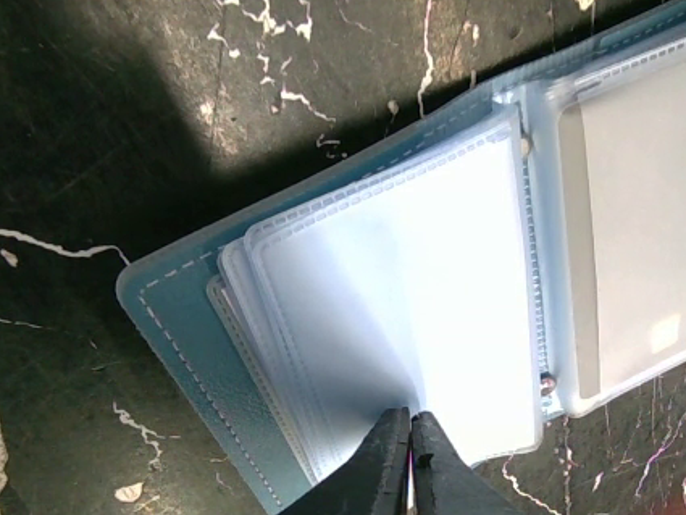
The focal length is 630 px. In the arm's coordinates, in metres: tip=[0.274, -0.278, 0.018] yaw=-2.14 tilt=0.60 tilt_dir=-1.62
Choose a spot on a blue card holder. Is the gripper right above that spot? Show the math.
Blue card holder: pixel (171, 293)
Where the gripper would land: (391, 402)
Gap right in the picture ≈ -0.045 m
Gap up in the picture ≈ 0.048 m
Picture right, in the arm's axes = (cos(yaw), sin(yaw)) = (cos(-2.14), sin(-2.14)) = (-0.539, -0.842)
Picture up, in the arm's axes = (-sin(yaw), cos(yaw)) = (0.842, -0.539)
Move = gap right × picture right + gap up × picture up = -0.045 × (-0.539, -0.842) + 0.048 × (0.842, -0.539) = (0.065, 0.012) m
Goal = tip + move = (0.274, -0.278) + (0.065, 0.012) = (0.339, -0.266) m
Length of the move = √(0.065² + 0.012²) = 0.066 m
Lined up (within 0.02 m)? 0.066 ≥ 0.02, so no
